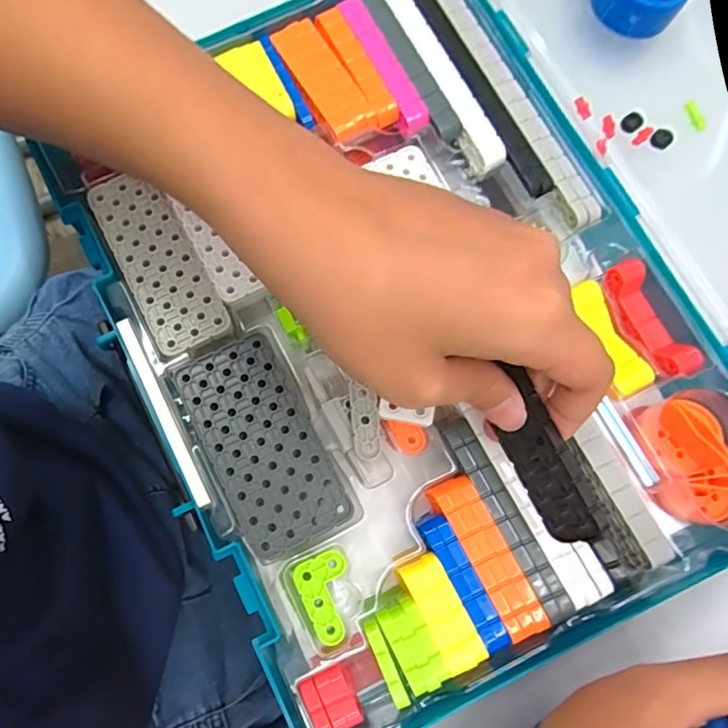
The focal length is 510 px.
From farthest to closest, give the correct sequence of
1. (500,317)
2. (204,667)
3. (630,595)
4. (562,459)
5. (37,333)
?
(37,333)
(204,667)
(630,595)
(562,459)
(500,317)

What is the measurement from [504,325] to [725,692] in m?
0.150

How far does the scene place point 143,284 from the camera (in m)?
0.253

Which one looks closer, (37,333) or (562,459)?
(562,459)

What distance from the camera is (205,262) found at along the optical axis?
0.851ft

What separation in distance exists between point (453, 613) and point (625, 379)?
138 millimetres

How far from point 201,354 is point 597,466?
0.634 ft

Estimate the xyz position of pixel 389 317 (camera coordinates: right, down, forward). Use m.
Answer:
(0.007, -0.013, 0.160)

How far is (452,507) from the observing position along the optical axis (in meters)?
0.235

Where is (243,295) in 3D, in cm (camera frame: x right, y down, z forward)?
(-6.1, -3.3, 25.7)

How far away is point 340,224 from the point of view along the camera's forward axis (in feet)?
0.520

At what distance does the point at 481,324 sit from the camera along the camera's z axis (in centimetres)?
16.0

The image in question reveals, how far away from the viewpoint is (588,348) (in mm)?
173

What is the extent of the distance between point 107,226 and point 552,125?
23.5cm

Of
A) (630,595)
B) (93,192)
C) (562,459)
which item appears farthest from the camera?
(93,192)

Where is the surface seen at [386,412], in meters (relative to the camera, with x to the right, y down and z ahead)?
(0.010, 0.024, 0.239)

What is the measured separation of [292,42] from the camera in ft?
0.975

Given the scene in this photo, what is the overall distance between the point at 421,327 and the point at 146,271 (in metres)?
0.161

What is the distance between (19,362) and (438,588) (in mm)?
402

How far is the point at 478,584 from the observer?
8.87 inches

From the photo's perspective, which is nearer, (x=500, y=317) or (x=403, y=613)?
(x=500, y=317)

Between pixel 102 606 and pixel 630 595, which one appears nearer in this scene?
pixel 630 595

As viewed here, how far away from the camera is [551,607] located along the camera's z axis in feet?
0.742
